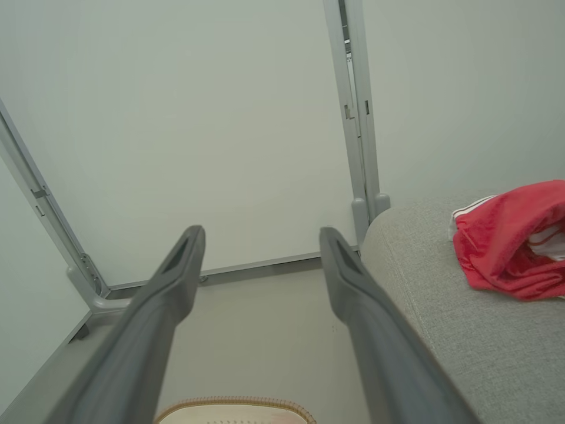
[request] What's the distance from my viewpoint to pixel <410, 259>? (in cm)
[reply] 41.8 centimeters
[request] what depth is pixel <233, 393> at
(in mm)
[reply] 645 millimeters
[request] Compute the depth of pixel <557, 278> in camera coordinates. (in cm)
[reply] 28.0 centimeters
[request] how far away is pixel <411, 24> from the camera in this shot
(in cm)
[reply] 69.3 centimeters
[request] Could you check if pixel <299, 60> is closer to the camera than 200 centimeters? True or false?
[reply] true
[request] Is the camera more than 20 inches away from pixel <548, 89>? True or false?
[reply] true
